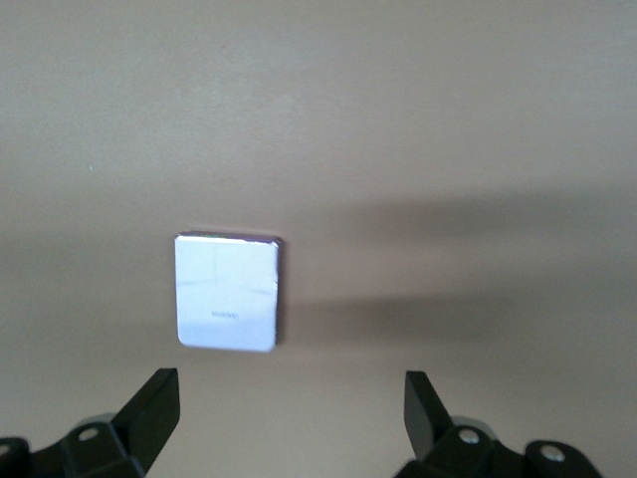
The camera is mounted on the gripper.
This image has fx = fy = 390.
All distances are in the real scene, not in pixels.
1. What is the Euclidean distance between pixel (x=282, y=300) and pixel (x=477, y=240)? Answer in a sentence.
That's roughly 14.9 cm.
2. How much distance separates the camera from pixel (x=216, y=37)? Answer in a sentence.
The camera is 25.8 cm from pixel (x=216, y=37).
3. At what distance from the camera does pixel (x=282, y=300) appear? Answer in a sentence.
It's about 29.4 cm away.
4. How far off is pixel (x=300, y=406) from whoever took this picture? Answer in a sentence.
I'd estimate 31.3 cm.
